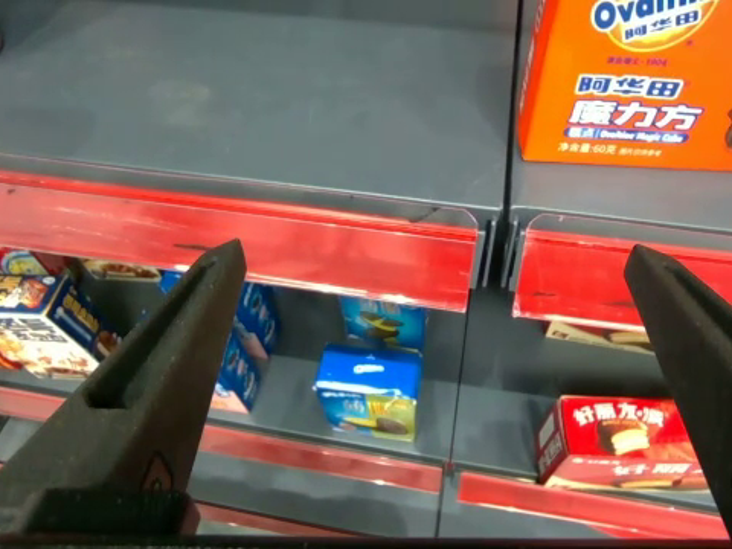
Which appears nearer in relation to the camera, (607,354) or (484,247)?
(484,247)

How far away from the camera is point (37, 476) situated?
0.220ft

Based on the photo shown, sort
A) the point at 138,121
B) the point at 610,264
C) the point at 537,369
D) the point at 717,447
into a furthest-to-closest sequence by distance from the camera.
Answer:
the point at 537,369
the point at 138,121
the point at 610,264
the point at 717,447

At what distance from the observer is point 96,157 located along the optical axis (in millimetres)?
247

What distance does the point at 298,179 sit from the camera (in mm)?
230

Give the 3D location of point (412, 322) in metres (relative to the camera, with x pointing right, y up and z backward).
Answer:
(0.056, -0.057, -0.592)

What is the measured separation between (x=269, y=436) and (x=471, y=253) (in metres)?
0.455

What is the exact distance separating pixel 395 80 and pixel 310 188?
8.8 cm

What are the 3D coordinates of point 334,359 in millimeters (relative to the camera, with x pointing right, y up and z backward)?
(-31, -84, -500)

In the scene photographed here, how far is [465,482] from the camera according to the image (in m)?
0.581

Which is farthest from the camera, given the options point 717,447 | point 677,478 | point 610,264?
point 677,478

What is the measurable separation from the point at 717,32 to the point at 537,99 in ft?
0.212

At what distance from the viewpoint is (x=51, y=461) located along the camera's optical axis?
6.9cm

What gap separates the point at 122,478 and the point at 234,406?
1.778 ft

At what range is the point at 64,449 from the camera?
71 millimetres

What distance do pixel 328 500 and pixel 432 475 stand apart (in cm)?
13.9

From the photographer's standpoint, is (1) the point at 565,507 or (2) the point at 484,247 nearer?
(2) the point at 484,247

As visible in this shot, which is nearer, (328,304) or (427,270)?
(427,270)

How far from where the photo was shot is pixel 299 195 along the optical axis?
0.228m

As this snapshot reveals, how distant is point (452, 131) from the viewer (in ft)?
0.791

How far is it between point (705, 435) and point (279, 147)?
0.209 m

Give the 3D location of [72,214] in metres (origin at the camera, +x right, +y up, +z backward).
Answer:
(-0.141, 0.029, -0.250)

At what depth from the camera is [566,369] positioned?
618mm
